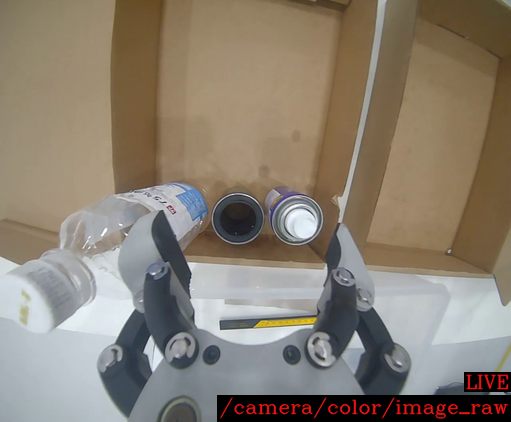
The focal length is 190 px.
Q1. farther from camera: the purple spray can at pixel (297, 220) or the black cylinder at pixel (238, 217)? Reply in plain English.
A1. The black cylinder is more distant.

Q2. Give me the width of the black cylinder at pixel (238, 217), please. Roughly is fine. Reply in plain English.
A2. I'd say 50mm.

